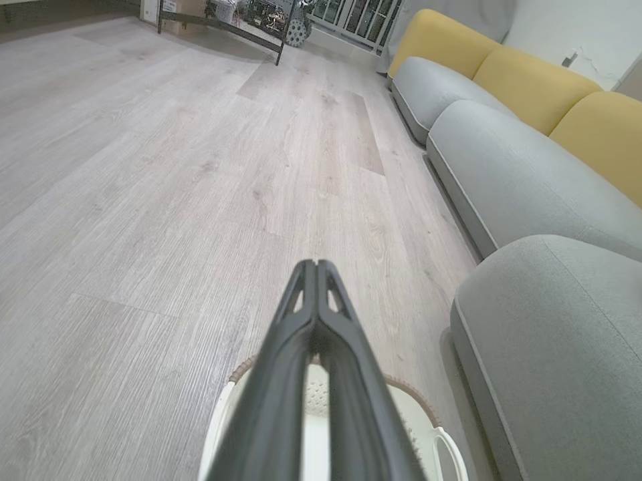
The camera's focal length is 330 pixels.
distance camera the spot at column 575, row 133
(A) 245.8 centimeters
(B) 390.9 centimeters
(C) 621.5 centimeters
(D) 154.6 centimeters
(D)

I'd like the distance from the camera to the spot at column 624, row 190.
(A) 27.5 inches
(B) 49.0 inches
(B)

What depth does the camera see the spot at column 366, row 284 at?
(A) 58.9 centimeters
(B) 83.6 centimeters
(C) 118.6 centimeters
(B)

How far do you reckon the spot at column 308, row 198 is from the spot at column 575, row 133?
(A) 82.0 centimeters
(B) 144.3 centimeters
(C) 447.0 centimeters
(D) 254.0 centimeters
(B)

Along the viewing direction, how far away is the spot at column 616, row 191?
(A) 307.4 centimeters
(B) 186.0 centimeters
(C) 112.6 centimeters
(C)

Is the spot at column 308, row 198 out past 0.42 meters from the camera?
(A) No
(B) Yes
(B)

